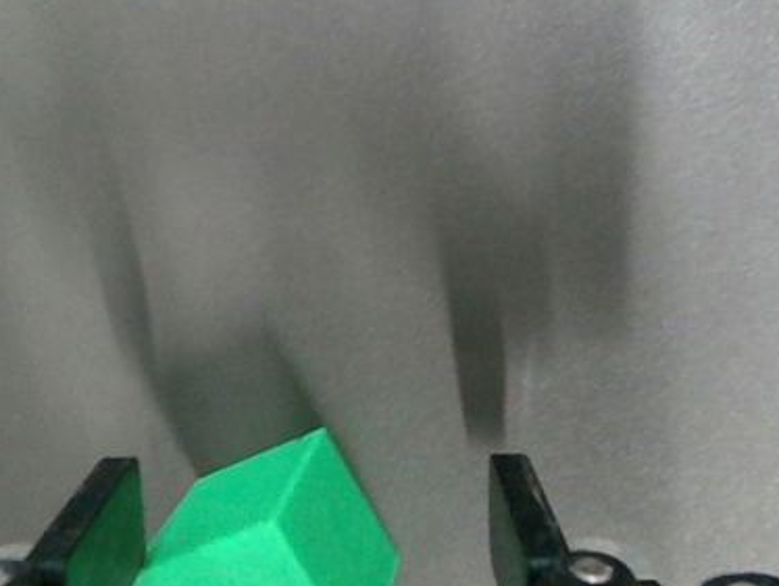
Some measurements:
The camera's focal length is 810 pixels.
the green cube depth from viewpoint (millimetres) ... 138
the green cube sideways correction (millimetres; count right as positive) ... -7
